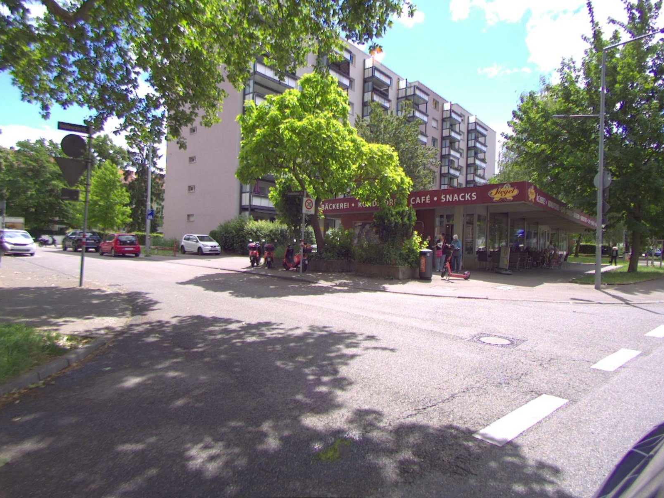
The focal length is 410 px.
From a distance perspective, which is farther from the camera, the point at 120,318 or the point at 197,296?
the point at 197,296

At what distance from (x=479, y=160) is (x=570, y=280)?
57.5 metres

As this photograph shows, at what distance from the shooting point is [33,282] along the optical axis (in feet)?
36.0

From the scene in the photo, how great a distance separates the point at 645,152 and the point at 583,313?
18.4 meters

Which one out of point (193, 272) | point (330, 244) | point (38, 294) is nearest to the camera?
point (38, 294)

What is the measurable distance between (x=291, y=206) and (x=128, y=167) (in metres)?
64.8

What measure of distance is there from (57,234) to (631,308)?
6715 centimetres

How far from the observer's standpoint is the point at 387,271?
1534 centimetres

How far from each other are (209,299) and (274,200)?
10605 mm

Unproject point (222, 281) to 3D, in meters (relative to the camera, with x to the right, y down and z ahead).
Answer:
(-3.65, 1.03, 13.48)

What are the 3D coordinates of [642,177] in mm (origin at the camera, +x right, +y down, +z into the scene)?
(13265, -2950, 18293)

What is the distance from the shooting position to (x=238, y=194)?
35.3 metres

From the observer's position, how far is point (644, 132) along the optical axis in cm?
1820

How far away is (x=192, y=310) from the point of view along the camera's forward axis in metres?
8.42

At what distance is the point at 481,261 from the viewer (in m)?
21.0

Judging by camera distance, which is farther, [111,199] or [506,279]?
[111,199]

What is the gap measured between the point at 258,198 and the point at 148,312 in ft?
90.1

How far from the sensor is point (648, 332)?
7.50 m

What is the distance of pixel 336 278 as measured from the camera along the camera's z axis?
49.4ft

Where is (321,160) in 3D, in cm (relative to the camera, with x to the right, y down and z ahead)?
(-40, -302, 1456)

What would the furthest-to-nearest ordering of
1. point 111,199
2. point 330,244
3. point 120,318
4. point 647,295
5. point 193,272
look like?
point 111,199
point 330,244
point 193,272
point 647,295
point 120,318

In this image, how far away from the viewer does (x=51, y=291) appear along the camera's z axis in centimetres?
978

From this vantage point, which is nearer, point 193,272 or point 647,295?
point 647,295
